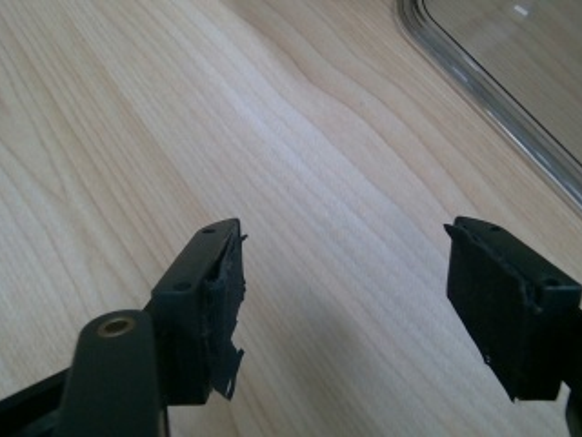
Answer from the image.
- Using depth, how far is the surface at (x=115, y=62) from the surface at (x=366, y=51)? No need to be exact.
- around 11cm
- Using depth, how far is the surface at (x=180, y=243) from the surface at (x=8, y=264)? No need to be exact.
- around 5cm
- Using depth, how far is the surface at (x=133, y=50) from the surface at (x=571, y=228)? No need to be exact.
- around 20cm
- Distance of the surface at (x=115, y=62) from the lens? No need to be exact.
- around 17cm
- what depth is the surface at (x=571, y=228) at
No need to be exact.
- around 16cm
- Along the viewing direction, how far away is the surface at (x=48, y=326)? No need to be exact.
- around 13cm
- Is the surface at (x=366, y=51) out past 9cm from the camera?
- yes
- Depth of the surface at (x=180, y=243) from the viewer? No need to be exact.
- around 14cm
